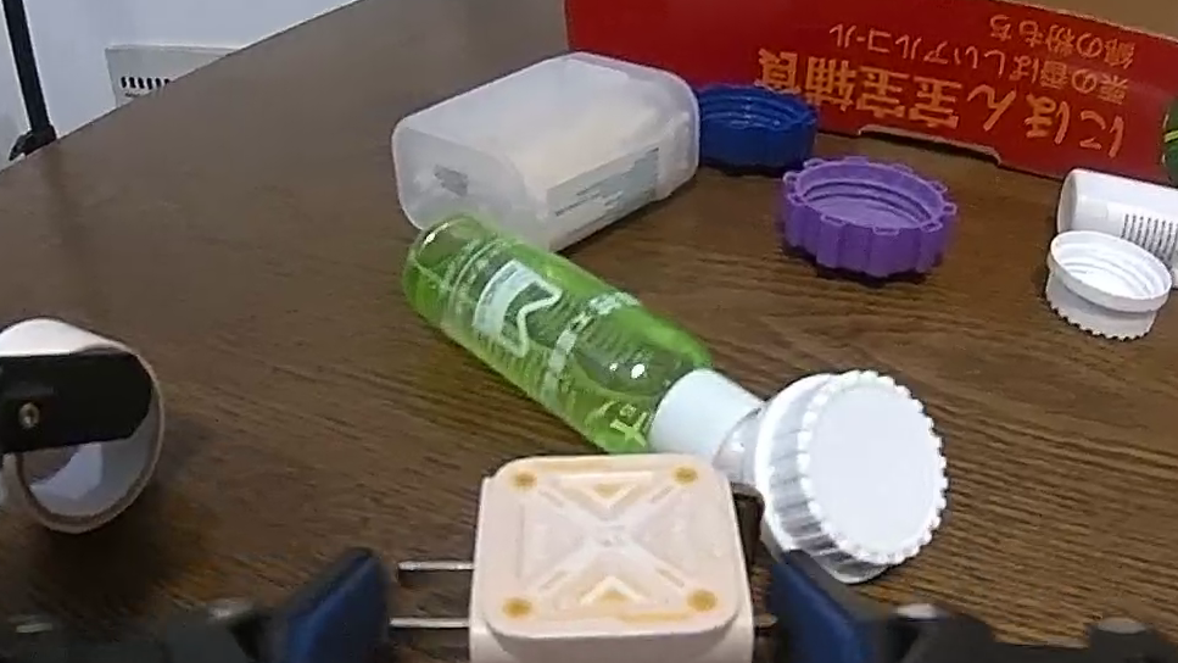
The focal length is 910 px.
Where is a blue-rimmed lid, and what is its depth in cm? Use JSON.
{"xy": [748, 129], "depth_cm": 31.6}
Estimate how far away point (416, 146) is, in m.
0.281
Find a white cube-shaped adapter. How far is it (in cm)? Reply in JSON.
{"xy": [613, 591], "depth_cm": 13.5}
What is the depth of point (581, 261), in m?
0.278
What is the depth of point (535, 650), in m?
0.129
